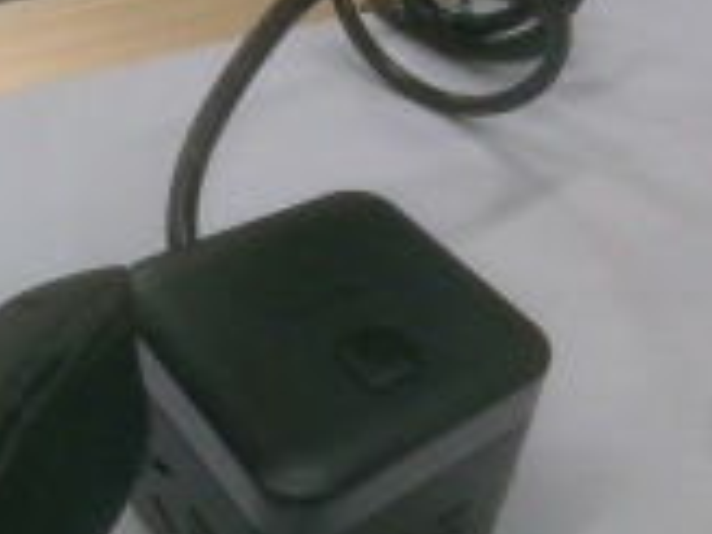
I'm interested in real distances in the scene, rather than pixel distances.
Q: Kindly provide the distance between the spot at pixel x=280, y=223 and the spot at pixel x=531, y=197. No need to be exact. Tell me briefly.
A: Somewhere around 14 cm.
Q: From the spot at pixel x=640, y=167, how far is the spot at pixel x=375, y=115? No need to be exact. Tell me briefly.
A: approx 9 cm
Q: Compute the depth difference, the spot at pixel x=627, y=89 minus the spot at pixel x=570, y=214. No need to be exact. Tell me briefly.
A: Roughly 7 cm.
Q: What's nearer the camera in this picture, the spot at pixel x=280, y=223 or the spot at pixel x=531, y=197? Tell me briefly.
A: Closer: the spot at pixel x=280, y=223
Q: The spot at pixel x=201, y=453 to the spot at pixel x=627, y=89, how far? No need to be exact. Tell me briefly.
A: 26 cm or so.
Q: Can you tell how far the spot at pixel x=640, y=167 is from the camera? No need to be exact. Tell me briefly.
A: About 32 cm from the camera.
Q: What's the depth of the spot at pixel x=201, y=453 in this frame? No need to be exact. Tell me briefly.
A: Roughly 15 cm.
